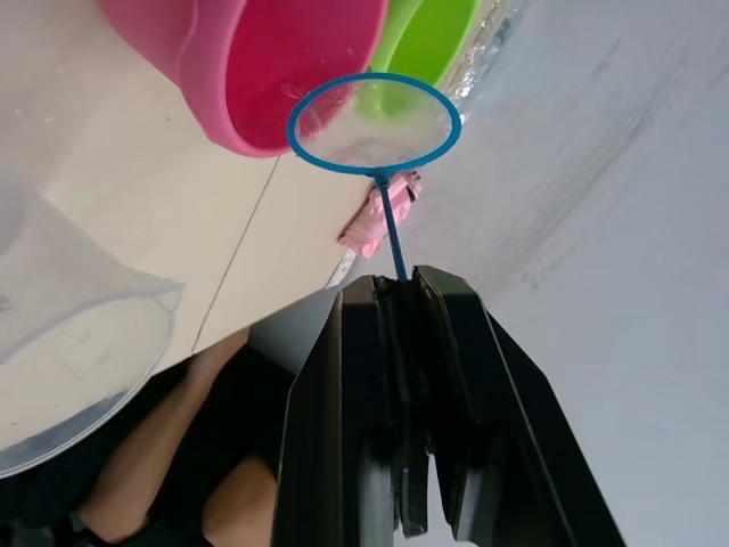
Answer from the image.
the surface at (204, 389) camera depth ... 87.4 centimeters.
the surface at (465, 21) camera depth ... 28.2 centimeters.
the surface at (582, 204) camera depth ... 71.3 centimeters.
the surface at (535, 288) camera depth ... 76.7 centimeters.
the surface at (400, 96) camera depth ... 20.0 centimeters.
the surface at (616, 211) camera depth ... 69.7 centimeters.
